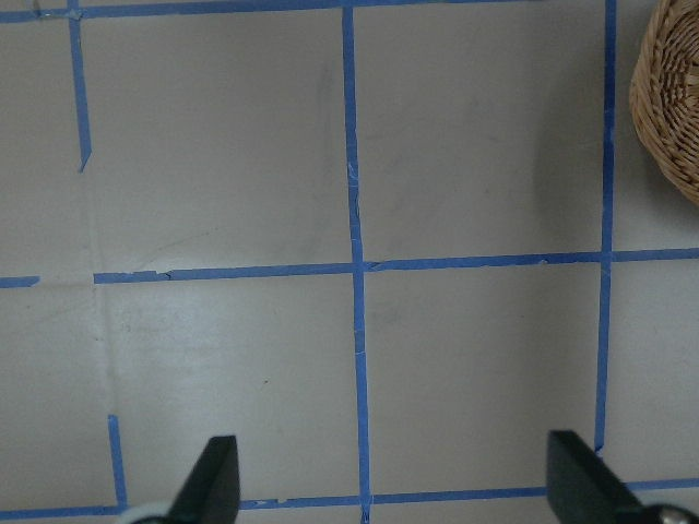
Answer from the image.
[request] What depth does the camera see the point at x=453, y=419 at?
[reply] about 19.7 inches
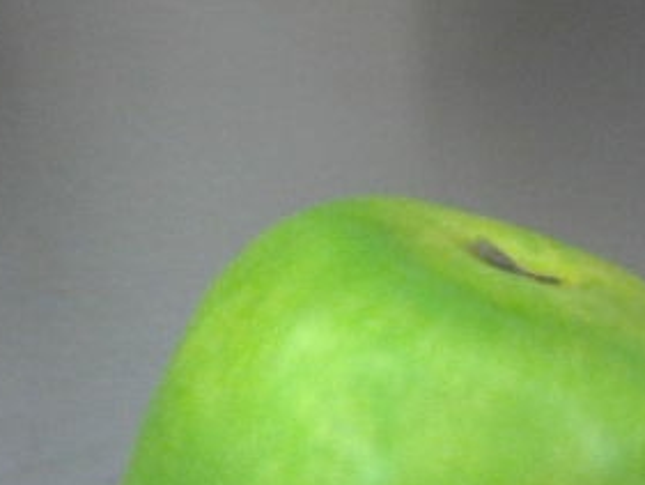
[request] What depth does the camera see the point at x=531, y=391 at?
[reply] about 6.3 inches
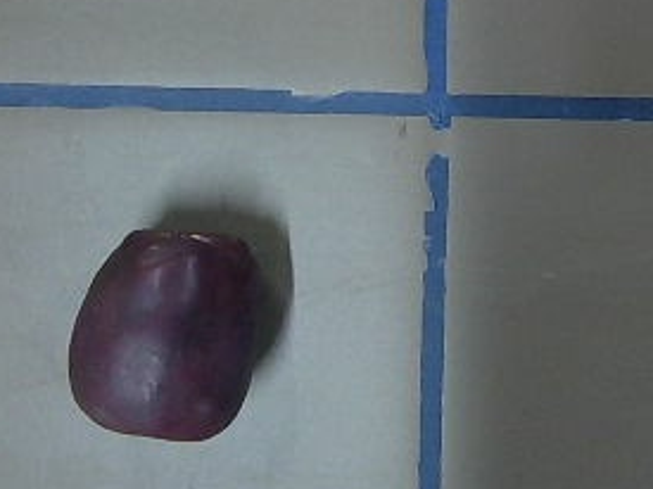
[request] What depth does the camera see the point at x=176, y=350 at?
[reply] about 17.3 inches
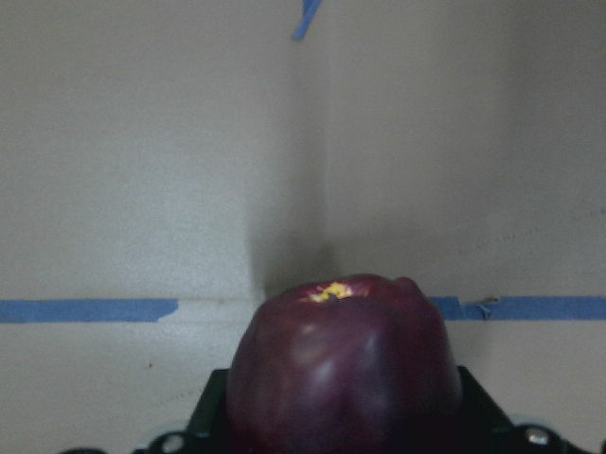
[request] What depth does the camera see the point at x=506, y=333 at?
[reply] about 6.8 inches
